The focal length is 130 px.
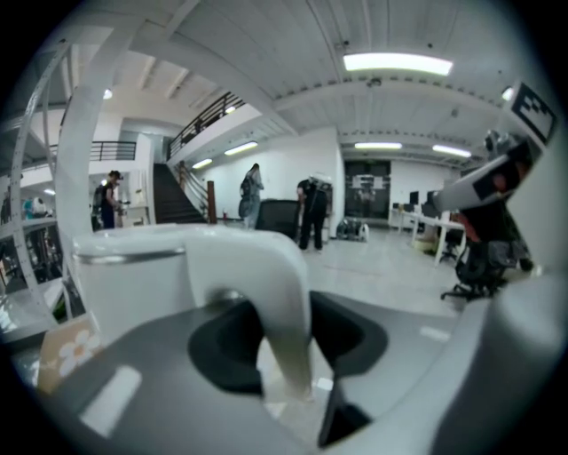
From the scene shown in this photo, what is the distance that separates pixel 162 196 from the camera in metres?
2.86

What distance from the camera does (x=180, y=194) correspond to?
3.48 meters

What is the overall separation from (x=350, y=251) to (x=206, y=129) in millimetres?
4611

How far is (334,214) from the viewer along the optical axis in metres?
3.13

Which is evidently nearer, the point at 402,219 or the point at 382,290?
the point at 382,290

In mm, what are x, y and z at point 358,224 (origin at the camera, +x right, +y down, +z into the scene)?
(1828, -100, 3132)

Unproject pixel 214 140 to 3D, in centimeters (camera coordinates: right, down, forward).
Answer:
(-184.7, -227.9, 288.7)

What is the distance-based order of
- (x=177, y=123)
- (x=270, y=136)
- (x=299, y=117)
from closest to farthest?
(x=299, y=117) → (x=270, y=136) → (x=177, y=123)

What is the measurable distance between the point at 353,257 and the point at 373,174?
13.134 ft

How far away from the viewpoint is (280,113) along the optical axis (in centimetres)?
209.9

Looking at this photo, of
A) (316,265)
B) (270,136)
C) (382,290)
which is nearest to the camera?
(382,290)

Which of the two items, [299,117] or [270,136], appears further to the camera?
[270,136]

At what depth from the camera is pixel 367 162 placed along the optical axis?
4.40m

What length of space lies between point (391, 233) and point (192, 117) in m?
9.90

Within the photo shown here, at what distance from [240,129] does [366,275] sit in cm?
367.8

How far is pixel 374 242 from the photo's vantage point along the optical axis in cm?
301.3

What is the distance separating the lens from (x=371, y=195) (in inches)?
182.00

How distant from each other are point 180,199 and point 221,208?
1.54m

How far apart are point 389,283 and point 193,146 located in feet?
17.77

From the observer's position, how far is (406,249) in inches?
95.99

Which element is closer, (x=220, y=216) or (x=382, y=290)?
(x=382, y=290)

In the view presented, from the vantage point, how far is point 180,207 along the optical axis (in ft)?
10.19

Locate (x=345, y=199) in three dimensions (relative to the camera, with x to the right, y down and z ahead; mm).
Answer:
(2447, -1174, 5113)
